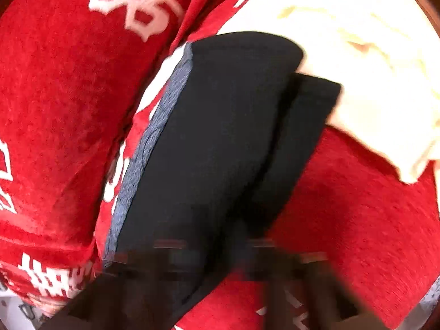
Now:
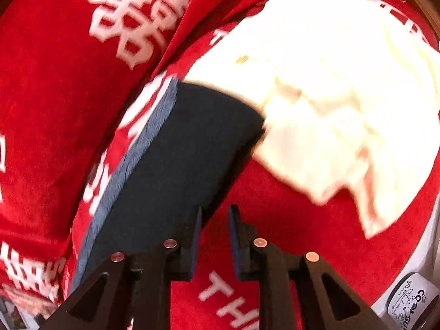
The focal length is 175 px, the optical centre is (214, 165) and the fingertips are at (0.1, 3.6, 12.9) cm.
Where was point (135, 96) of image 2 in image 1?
[153, 73]
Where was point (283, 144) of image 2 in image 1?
[360, 110]
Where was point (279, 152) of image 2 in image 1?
[358, 120]
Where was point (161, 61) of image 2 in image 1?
[179, 31]
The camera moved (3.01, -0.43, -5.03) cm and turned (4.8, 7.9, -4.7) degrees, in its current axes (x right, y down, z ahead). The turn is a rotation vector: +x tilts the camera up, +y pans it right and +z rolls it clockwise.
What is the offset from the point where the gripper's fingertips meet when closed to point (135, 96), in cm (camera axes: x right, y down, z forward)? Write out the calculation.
Same point in image 1: (153, 73)
Lens distortion: too large to triangulate
Depth by eye ≈ 27.7 cm
Right of the camera ≈ -14.5 cm
Down from the camera ≈ -12.6 cm
Offset = (right, down, depth) − fingertips = (-14.5, -12.6, 27.7) − (0.1, 3.6, 12.9) = (-14.6, -16.2, 14.8) cm
Between the fingers? no
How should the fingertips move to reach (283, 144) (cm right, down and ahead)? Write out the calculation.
Same point in image 1: (360, 110)
Lens distortion: too large to triangulate
Depth by eye ≈ 14.7 cm
Right of the camera ≈ 6.1 cm
Down from the camera ≈ -1.9 cm
Offset = (right, down, depth) − fingertips = (6.1, -1.9, 14.7) − (0.1, 3.6, 12.9) = (6.0, -5.5, 1.8) cm
Between the fingers? no
